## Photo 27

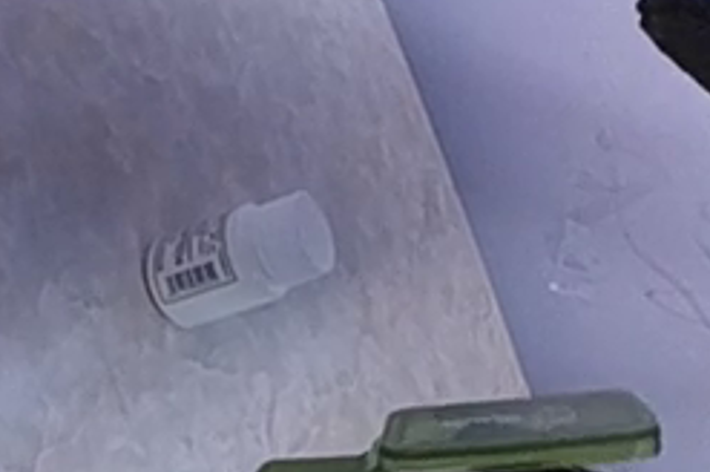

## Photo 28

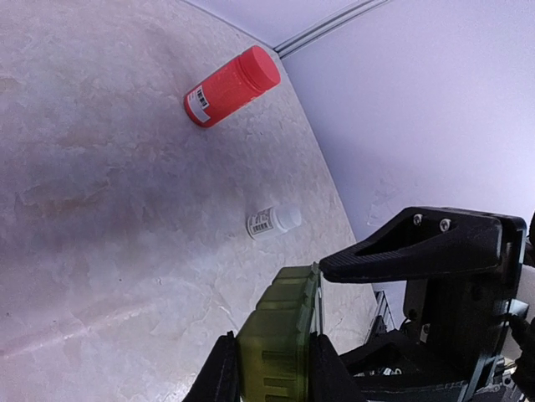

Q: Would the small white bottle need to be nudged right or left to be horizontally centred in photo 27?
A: right
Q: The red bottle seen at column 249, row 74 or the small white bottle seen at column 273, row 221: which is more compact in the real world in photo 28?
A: small white bottle
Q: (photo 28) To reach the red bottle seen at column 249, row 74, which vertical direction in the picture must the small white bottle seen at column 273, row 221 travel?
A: up
